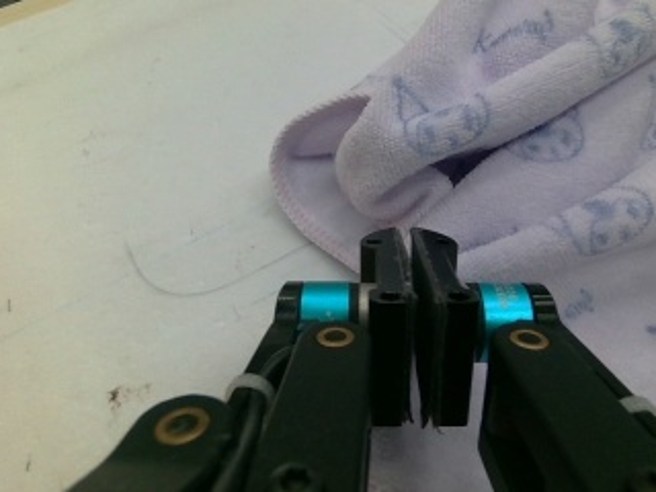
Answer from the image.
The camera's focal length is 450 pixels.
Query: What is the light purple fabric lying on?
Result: It is lying on a white, slightly marked surface.
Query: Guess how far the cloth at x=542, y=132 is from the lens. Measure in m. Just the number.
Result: 0.14
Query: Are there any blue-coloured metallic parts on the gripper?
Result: Yes, there are.
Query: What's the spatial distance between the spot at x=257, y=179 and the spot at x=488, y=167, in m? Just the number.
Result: 0.09
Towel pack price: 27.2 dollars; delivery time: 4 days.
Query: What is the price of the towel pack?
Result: The towel pack costs 27.2 dollars.
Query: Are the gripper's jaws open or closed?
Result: Nearly or fully closed.
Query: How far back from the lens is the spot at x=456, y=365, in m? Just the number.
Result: 0.08
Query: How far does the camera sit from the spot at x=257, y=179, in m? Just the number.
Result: 0.18
